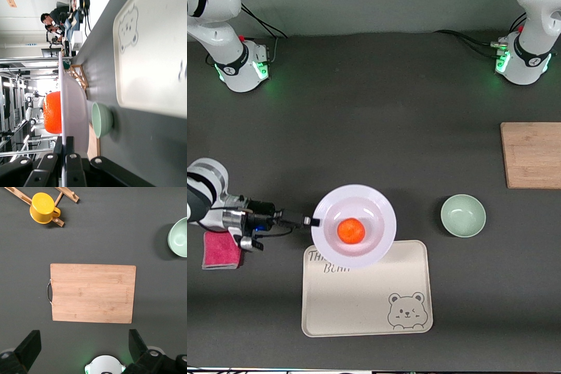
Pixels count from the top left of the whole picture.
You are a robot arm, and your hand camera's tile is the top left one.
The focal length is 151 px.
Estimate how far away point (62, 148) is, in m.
0.14
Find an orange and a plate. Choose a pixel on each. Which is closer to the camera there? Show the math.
Orange: pixel (52, 112), depth ~ 20.6 cm
Plate: pixel (75, 113), depth ~ 16.8 cm
Depths: 16.8 < 20.6
Answer: plate
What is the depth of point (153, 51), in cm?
29.9
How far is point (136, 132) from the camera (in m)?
0.38
